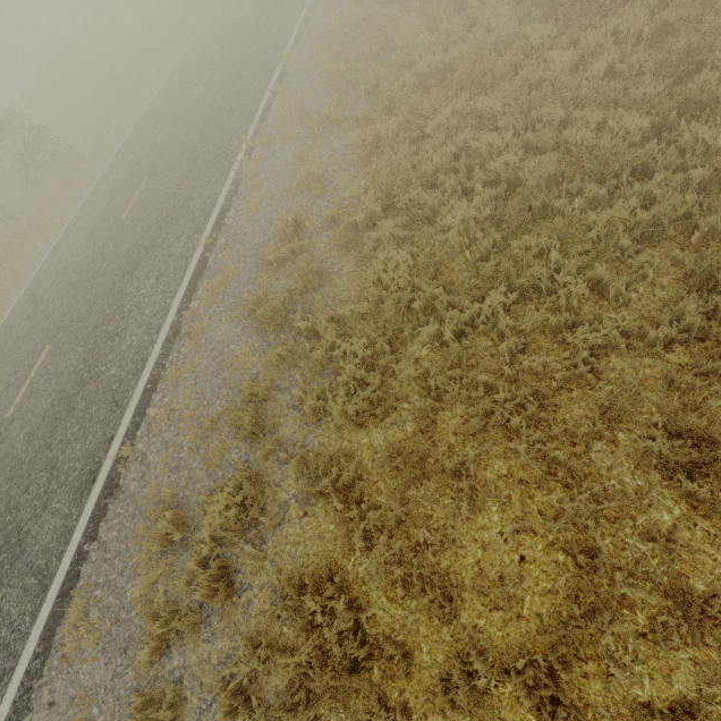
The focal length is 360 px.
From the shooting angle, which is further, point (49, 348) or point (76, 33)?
point (76, 33)

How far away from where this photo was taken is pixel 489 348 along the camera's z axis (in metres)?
4.76

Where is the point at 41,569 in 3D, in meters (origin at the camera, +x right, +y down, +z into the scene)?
(-4.83, 3.17, 5.48)

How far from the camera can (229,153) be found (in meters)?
9.72

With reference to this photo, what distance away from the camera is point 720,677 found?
281 centimetres

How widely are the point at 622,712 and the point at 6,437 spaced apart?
10388 mm

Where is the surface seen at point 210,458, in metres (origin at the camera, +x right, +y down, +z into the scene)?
(-2.24, 1.46, 5.40)

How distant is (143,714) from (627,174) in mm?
8675

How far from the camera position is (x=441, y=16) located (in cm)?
828

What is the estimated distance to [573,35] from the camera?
6.69 m

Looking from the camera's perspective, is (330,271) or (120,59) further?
(120,59)

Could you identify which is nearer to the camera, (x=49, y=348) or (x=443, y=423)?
(x=443, y=423)

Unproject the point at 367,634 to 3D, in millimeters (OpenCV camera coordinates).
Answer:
(78, 2890, 3825)

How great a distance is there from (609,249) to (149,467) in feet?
24.2

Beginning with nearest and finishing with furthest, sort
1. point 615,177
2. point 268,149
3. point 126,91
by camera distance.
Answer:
1. point 615,177
2. point 268,149
3. point 126,91

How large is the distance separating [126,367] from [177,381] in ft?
4.34

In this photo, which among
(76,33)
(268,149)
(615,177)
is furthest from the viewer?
(76,33)

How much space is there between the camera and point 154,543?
192 inches

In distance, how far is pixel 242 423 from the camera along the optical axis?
515cm

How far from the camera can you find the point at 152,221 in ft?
30.9

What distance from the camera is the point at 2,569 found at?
5.72 meters

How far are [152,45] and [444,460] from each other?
26354mm
